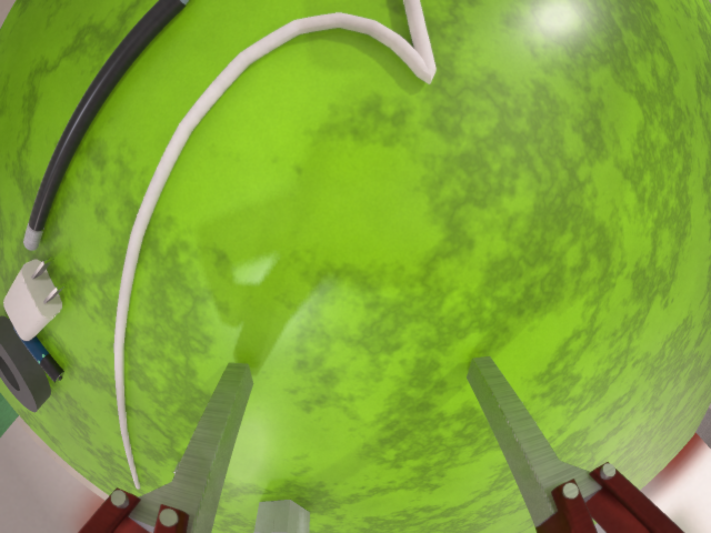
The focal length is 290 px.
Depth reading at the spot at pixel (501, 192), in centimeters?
8.0 centimetres.
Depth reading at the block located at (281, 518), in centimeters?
12.4 centimetres.
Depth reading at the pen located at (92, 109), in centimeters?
5.7 centimetres.
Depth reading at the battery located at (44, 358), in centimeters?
9.0 centimetres.
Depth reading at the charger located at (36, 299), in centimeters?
7.0 centimetres.
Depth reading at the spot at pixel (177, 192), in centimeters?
7.6 centimetres.
